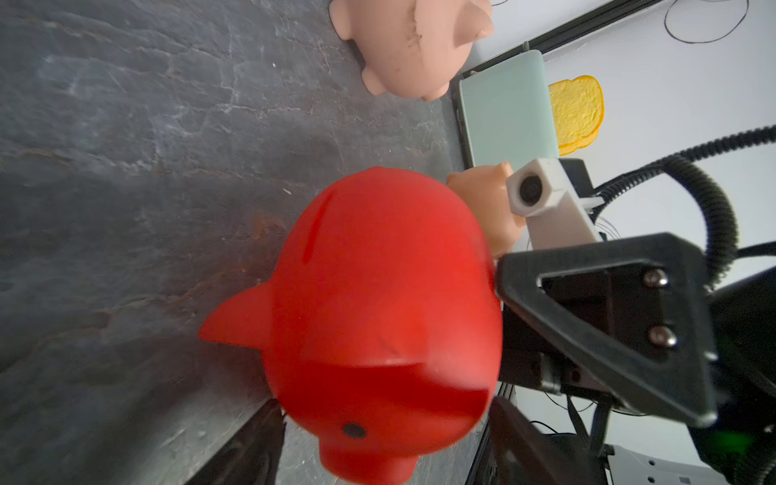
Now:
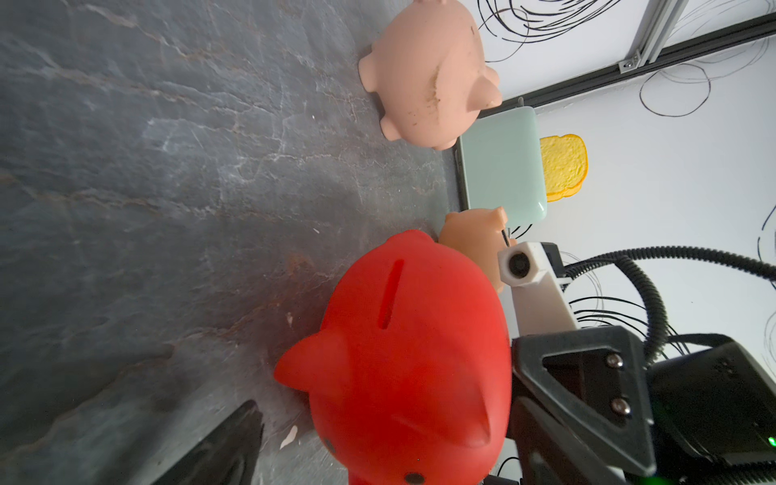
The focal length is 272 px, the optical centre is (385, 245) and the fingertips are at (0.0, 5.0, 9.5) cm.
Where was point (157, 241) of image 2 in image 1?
[72, 198]
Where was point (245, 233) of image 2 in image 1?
[194, 192]
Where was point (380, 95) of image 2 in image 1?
[357, 42]
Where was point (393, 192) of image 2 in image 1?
[383, 152]
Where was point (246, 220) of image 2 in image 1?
[193, 177]
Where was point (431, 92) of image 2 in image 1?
[410, 28]
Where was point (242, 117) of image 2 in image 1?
[178, 60]
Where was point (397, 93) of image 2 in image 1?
[374, 37]
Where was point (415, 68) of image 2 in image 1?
[390, 2]
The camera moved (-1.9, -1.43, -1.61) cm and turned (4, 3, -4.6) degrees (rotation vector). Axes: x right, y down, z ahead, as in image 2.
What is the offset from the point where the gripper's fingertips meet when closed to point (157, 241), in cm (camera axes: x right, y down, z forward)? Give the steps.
Same point in image 1: (72, 198)
Lens distortion: small
With the camera's turn undone = (72, 198) rotated by (-4, -3, 4.6) degrees = (46, 188)
Parallax in x = 46 − 157 = -111 px
Pixels from centre = 46 − 385 = -339 px
Depth = (focal length × move right − pixels from centre × move ahead) ÷ parallax = (272 × (-1.9) − (-339) × (-1.61)) ÷ (-111) = (-516.8 − 545.79) ÷ (-111) = -1062.59 ÷ (-111) = 9.6 cm
Right of the camera = (x − centre x) × depth ÷ focal length = (157 − 385) × 9.6 ÷ 272 = -8.0 cm
Down from the camera = (y − centre y) × depth ÷ focal length = (241 − 245) × 9.6 ÷ 272 = -0.1 cm
From the fingertips = (right, down, depth) − fingertips = (-8.0, -0.1, 9.6) − (0.0, 5.0, 9.5) = (-8.0, -5.1, 0.1) cm
Between the fingers? no
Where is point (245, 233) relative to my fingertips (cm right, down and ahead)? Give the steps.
Same point in image 1: (194, 192)
Lens distortion: small
With the camera's turn undone = (194, 192) rotated by (-4, -3, 4.6) degrees = (179, 194)
Parallax in x = 179 − 245 = -66 px
Pixels from centre = 179 − 385 = -206 px
Depth = (focal length × move right − pixels from centre × move ahead) ÷ parallax = (272 × (-1.9) − (-206) × (-1.61)) ÷ (-66) = (-516.8 − 331.66) ÷ (-66) = -848.46 ÷ (-66) = 12.9 cm
Right of the camera = (x − centre x) × depth ÷ focal length = (245 − 385) × 12.9 ÷ 272 = -6.6 cm
Down from the camera = (y − centre y) × depth ÷ focal length = (233 − 245) × 12.9 ÷ 272 = -0.6 cm
From the fingertips = (right, down, depth) − fingertips = (-6.6, -0.6, 12.9) − (0.0, 5.0, 9.5) = (-6.6, -5.6, 3.4) cm
Between the fingers? no
